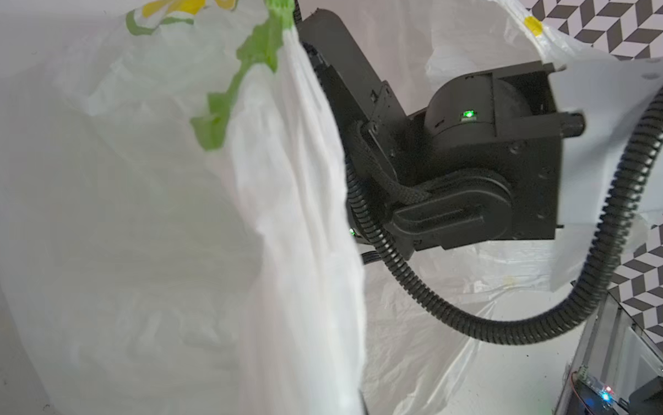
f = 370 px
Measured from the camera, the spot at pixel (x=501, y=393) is 0.42 m away.
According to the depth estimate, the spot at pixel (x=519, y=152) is 0.15 m from the camera.
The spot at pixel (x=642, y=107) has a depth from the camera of 0.14 m.
